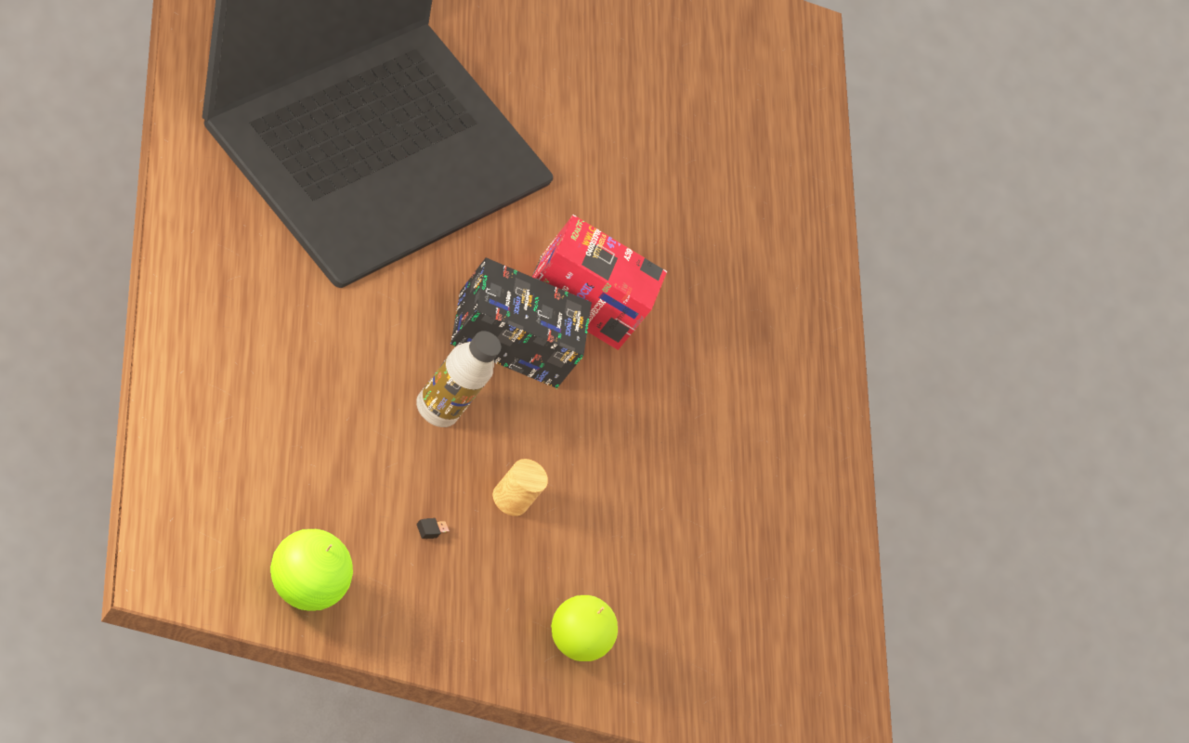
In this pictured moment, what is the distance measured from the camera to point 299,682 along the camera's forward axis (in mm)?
4361

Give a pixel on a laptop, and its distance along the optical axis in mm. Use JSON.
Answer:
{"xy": [359, 127], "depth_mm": 4005}

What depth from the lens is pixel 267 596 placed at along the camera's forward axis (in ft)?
11.836

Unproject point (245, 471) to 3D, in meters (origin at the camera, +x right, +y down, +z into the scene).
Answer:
(-0.348, 0.100, 3.683)

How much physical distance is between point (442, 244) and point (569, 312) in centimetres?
16.8

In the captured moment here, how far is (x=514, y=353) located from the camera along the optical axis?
390.5 cm

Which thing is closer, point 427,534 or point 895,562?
point 427,534

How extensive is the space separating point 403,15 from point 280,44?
0.671 ft

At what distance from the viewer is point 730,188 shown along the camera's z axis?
4.244 meters

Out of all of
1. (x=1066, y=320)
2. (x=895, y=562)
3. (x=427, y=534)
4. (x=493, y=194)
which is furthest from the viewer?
(x=1066, y=320)

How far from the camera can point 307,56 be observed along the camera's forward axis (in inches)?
157.22

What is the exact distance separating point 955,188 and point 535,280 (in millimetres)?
1608

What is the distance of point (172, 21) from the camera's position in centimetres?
398.2

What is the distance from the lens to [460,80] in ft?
13.516

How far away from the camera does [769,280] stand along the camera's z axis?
4187mm

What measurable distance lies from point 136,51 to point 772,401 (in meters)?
1.166

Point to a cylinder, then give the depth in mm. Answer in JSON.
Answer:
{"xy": [520, 487], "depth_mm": 3777}

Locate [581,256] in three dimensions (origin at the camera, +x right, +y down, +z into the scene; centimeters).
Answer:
(-1.3, -12.3, 395.4)

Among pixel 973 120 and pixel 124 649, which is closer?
pixel 124 649
